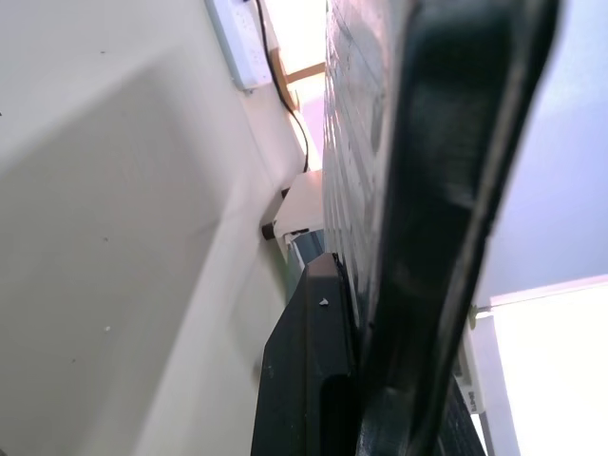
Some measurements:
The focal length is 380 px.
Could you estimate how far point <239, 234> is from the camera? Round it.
36 cm

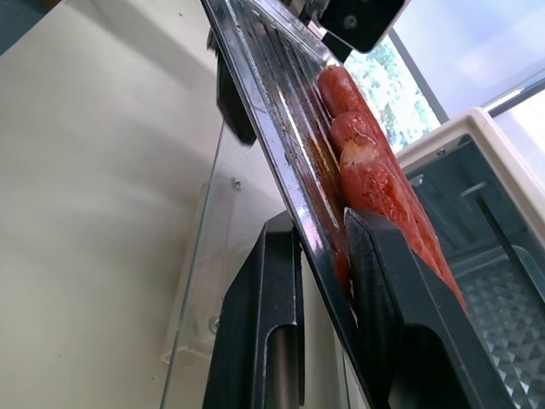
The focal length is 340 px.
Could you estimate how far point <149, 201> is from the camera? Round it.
23 cm

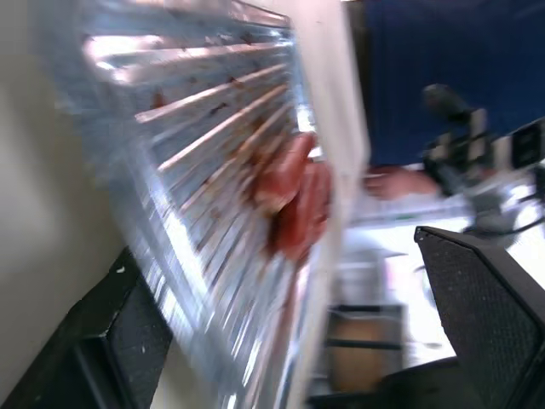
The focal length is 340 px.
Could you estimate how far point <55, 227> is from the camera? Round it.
7 cm

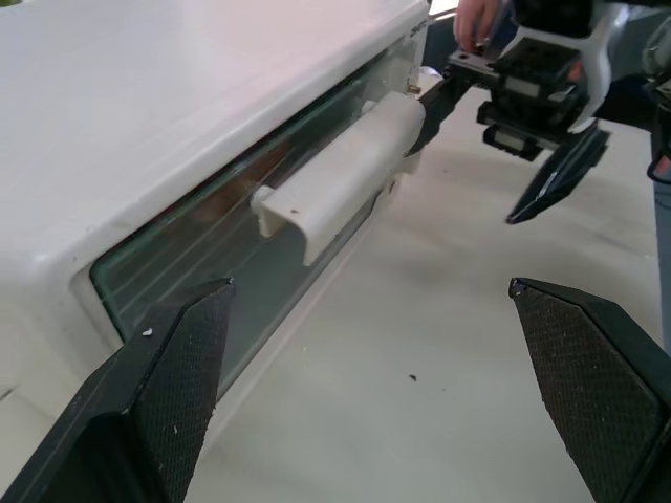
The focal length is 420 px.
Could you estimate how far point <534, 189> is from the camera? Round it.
21 cm

